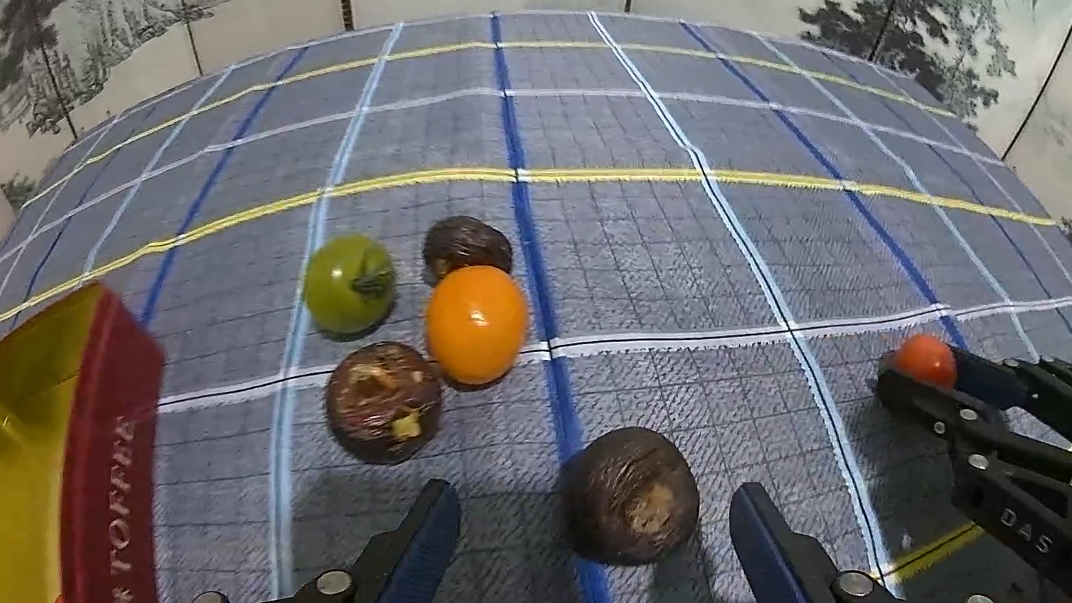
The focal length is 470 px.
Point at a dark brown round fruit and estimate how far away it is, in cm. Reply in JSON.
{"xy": [627, 492], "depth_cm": 12.0}
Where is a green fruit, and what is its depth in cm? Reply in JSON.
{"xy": [350, 273], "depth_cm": 14.7}
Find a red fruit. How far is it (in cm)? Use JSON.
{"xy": [921, 357], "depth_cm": 16.2}
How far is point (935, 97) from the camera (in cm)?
70.0
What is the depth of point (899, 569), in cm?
13.5
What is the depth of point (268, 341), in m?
0.16
